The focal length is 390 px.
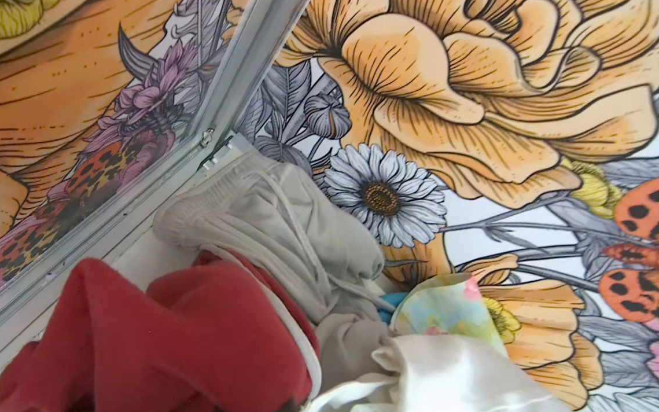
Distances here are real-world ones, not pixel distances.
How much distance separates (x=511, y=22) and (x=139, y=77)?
0.26m

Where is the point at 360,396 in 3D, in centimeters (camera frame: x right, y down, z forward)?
(1.4, 9.7, 23.5)

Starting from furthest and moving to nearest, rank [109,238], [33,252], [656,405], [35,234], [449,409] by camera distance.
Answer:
[656,405] > [109,238] > [33,252] > [35,234] > [449,409]

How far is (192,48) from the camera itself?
27.6 cm

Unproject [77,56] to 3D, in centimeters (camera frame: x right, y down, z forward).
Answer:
(-12.4, -6.8, 16.8)

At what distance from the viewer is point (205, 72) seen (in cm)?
33.8

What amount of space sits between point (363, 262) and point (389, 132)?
0.12 metres

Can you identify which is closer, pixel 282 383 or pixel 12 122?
pixel 282 383

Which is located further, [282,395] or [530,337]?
[530,337]

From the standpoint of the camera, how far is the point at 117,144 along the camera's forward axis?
0.933 feet

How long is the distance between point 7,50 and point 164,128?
0.23 metres

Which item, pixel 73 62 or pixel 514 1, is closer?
pixel 73 62

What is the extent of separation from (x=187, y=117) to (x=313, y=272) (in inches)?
8.04

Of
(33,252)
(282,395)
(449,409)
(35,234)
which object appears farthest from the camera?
(33,252)

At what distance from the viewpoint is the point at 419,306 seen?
0.45 m

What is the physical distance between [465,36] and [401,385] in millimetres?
231

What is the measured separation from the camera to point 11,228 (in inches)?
9.17

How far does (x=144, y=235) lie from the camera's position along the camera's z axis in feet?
1.09

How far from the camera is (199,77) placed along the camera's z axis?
0.34 meters

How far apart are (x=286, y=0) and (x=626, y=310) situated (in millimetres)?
379

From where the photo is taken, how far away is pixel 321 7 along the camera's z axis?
0.33 meters

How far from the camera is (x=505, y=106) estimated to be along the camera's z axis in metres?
0.33

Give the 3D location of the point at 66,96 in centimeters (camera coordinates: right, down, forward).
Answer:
(-14.0, -5.4, 18.2)
